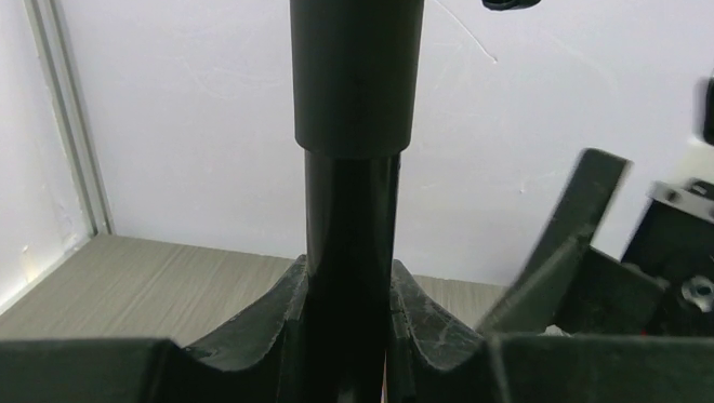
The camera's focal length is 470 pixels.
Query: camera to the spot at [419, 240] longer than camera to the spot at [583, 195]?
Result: Yes
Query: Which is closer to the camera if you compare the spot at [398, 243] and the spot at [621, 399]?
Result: The nearer one is the spot at [621, 399].
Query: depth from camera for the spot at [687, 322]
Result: About 21.6cm.
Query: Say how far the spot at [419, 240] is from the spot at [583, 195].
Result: It's about 46.5cm.
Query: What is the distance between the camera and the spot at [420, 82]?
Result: Roughly 59.6cm.
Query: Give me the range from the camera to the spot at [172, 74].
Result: It's about 63.7cm away.
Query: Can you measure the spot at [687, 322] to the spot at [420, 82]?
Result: Around 43.9cm, point to point.
